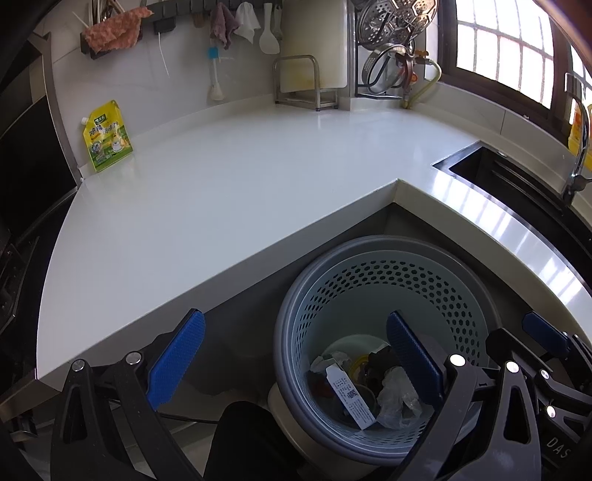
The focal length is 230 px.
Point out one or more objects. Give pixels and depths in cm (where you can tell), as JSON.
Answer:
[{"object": "yellow-green pouch", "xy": [107, 137]}, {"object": "grey perforated trash bin", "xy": [389, 281], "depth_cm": 32.6}, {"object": "metal rack", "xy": [307, 85], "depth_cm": 52.0}, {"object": "white counter", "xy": [222, 207], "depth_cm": 23.1}]

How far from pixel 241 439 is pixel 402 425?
0.287 meters

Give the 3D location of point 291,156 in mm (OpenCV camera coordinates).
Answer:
(-6, -135, 316)

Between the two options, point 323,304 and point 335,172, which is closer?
point 335,172

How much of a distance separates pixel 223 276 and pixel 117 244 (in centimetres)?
15.2

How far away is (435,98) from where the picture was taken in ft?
1.833

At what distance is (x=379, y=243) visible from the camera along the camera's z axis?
0.909 feet

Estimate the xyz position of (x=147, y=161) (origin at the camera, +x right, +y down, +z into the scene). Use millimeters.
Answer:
(-321, -186, 387)

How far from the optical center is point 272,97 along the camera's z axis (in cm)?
65.5

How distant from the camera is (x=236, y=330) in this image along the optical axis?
241mm

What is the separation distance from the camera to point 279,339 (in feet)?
0.655

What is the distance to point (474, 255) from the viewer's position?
211 millimetres

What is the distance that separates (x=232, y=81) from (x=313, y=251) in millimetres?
638

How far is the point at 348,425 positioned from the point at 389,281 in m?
0.228

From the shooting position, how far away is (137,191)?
0.286m

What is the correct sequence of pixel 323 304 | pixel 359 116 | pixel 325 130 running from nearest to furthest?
pixel 323 304 → pixel 325 130 → pixel 359 116

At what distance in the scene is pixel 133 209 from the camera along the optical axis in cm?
25.0

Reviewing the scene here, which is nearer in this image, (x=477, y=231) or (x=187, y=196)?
(x=477, y=231)
